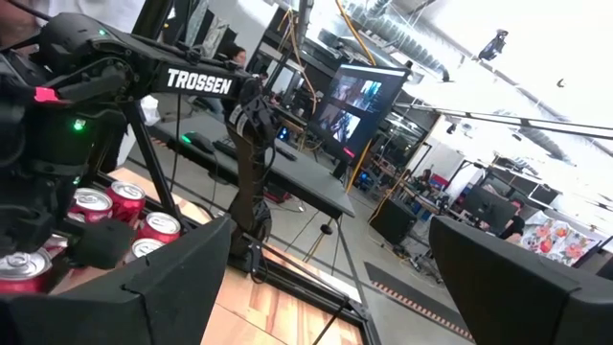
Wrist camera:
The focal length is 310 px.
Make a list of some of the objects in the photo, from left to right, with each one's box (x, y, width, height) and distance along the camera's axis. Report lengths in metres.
1. red soda can: [137, 212, 44, 31]; 0.488 m
2. black desk: [148, 115, 206, 103]; 1.205 m
3. black computer mouse: [182, 131, 34, 23]; 1.118 m
4. black computer monitor: [309, 64, 99, 97]; 1.219 m
5. black floor mat: [365, 263, 109, 79]; 3.317 m
6. black computer monitor: [462, 186, 55, 48]; 4.229 m
7. floral fabric: [519, 218, 79, 48]; 4.472 m

